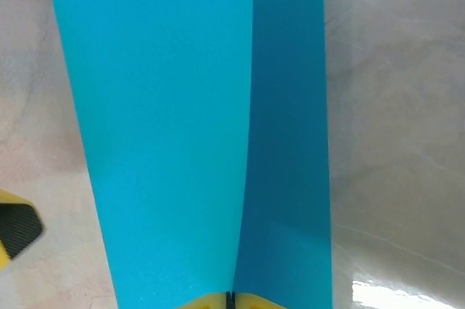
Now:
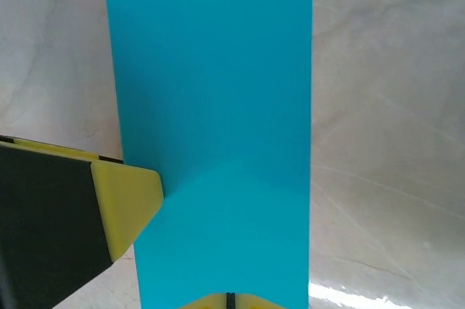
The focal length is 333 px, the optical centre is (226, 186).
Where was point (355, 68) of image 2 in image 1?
[384, 117]
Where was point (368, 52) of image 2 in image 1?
[400, 98]
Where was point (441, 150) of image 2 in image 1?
out of view
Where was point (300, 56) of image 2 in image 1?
[315, 99]
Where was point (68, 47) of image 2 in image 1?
[62, 76]
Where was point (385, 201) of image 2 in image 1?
[425, 273]
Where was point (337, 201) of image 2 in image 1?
[365, 266]
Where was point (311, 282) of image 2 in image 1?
out of view
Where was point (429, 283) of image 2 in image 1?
out of view
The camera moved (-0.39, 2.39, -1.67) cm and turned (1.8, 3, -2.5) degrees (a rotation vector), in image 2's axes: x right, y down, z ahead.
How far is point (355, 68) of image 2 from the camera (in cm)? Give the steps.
Match in image 1: (384, 117)
Lens distortion: small
Without the rotation = (384, 117) rotated by (-1.8, -3, 2.5) degrees = (365, 136)
Parallax in y = 136 - 68 = 68 px
Pixels from centre = 136 - 186 = -50 px
Depth = (focal length * move down - pixels from centre * move ahead) / parallax = (333 * 2.39 - (-50) * (-1.67)) / 68 = (795.87 - 83.5) / 68 = 712.37 / 68 = 10.5 cm
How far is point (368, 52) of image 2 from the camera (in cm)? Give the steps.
Match in image 1: (400, 98)
Lens distortion: small
Without the rotation = (400, 98) rotated by (-1.8, -3, 2.5) degrees = (381, 118)
Parallax in y = 118 - 52 = 66 px
Pixels from centre = 118 - 186 = -68 px
Depth = (focal length * move down - pixels from centre * move ahead) / parallax = (333 * 2.39 - (-68) * (-1.67)) / 66 = (795.87 - 113.56) / 66 = 682.31 / 66 = 10.3 cm
